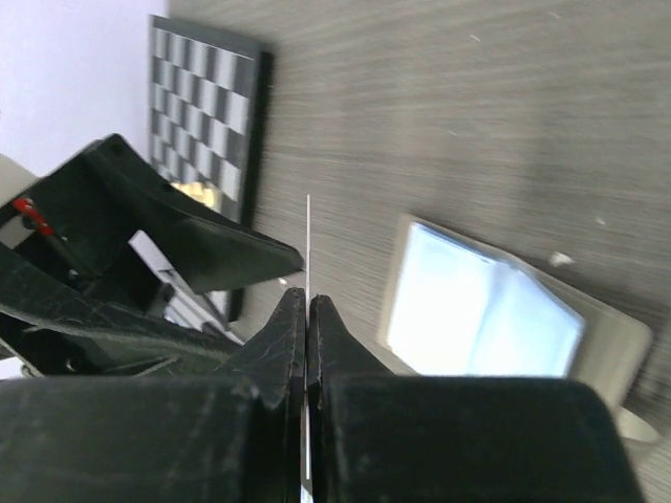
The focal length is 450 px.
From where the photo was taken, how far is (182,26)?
1.736ft

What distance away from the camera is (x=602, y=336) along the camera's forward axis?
0.218 m

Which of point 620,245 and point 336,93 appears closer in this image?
point 620,245

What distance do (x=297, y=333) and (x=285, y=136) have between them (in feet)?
1.121

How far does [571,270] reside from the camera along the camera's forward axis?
0.231 metres

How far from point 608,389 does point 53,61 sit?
72.1 cm

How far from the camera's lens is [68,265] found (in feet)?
0.690

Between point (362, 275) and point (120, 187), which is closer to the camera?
point (120, 187)

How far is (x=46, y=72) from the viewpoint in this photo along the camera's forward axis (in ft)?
1.969

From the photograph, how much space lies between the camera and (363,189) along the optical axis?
1.135 ft

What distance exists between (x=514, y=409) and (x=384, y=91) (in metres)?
0.309

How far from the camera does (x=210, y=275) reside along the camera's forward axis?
251 millimetres

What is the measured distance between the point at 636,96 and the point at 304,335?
189mm

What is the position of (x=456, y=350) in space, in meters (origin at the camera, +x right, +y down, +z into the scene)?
(0.073, 0.060, 0.276)

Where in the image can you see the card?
[307,246]

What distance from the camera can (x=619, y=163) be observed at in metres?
0.209

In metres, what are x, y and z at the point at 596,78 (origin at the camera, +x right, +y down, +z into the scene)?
(0.120, -0.080, 0.212)

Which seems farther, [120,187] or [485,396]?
[120,187]
